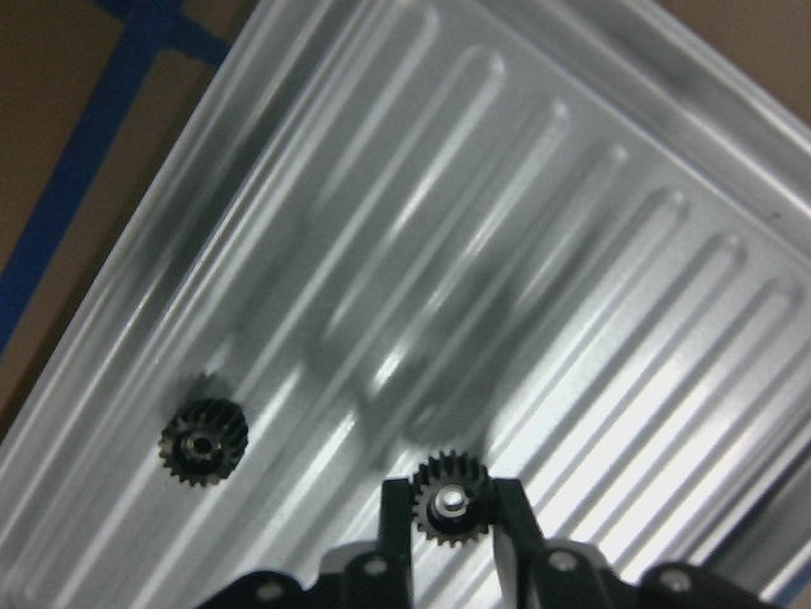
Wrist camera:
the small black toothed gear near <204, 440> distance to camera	16 centimeters.
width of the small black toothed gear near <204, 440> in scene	2 centimeters.
